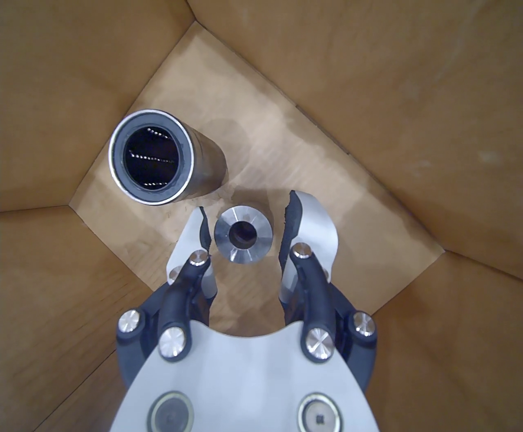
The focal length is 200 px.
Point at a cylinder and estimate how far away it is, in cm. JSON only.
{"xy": [160, 161], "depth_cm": 13.0}
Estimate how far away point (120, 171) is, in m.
0.11
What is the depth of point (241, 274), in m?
0.18
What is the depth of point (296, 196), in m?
0.10
